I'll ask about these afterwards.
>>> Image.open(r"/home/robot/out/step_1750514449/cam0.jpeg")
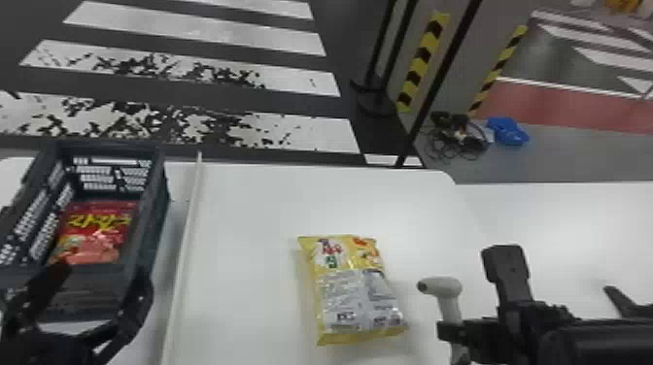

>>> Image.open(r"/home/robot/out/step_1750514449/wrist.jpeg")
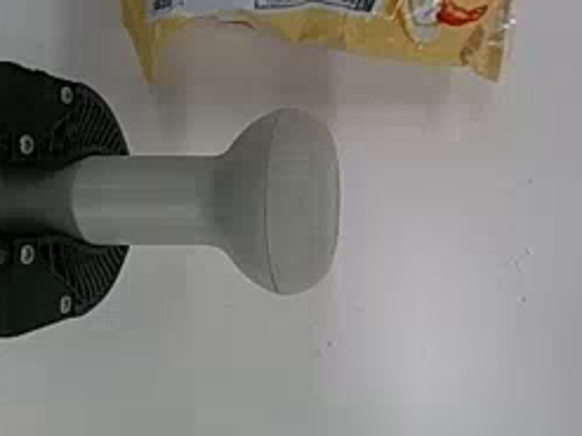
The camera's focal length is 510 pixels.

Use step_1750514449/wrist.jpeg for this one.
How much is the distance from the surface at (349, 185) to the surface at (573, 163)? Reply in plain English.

I get 7.6 in.

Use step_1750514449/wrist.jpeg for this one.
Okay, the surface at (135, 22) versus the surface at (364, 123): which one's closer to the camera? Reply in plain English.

The surface at (135, 22), it seems.

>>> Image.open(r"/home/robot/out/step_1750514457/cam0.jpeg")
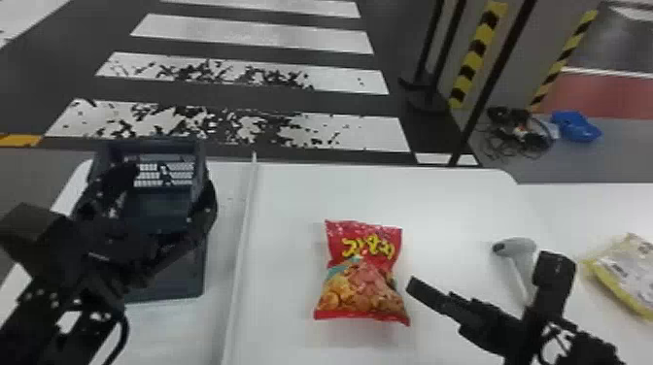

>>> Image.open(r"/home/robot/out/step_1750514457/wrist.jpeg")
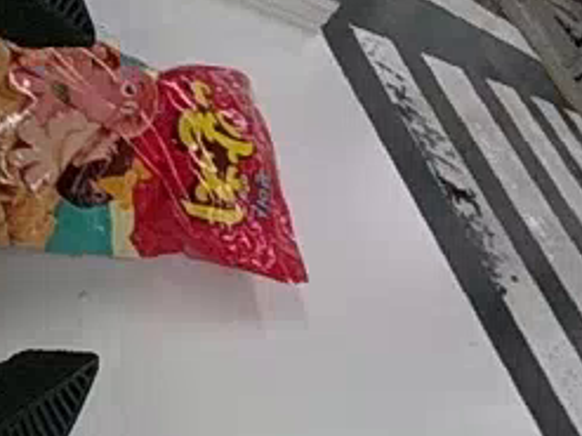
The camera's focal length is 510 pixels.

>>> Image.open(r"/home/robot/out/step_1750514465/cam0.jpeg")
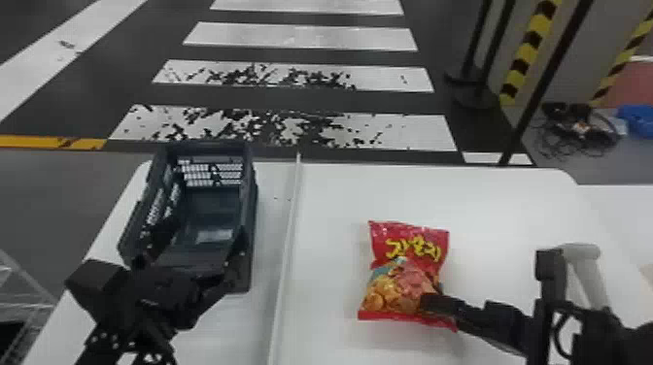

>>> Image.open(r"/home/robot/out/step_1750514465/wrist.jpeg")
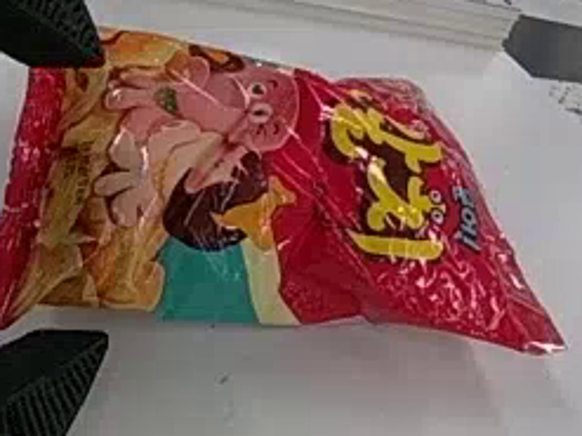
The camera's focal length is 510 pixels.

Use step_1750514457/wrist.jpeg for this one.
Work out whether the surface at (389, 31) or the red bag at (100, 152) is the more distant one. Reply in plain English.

The surface at (389, 31) is deeper.

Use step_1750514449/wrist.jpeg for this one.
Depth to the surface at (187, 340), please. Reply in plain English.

I'd say 11.5 in.

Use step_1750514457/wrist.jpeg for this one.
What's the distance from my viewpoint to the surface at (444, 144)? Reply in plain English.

Around 107.3 in.

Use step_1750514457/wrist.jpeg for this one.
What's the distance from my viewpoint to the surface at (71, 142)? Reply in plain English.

It's about 10.0 in away.

